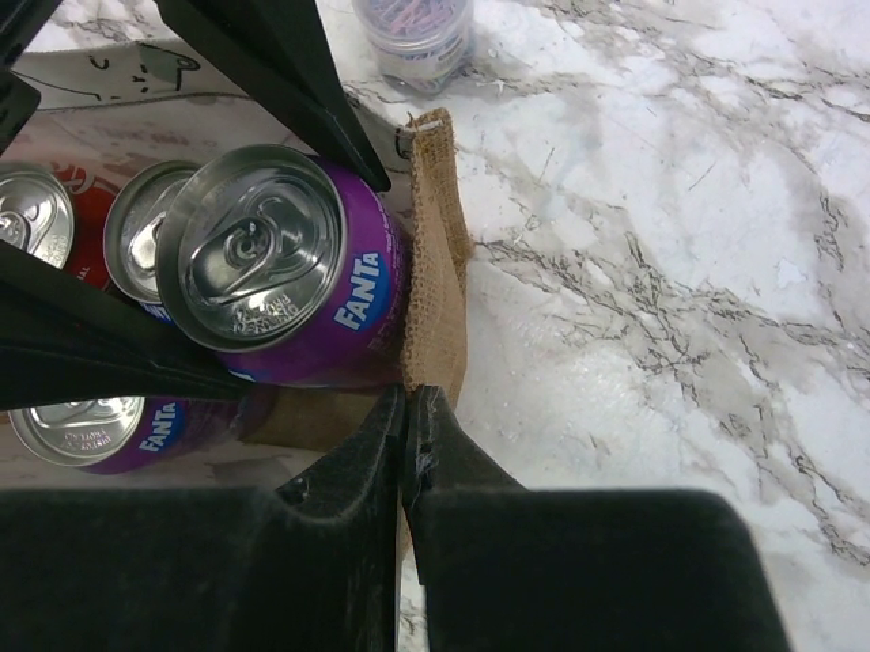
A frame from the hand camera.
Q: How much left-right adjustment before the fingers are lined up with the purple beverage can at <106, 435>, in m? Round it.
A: Left: 0.11 m
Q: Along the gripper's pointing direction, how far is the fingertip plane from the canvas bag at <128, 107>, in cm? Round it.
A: 10 cm
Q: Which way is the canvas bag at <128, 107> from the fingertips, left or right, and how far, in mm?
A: Left: 99 mm
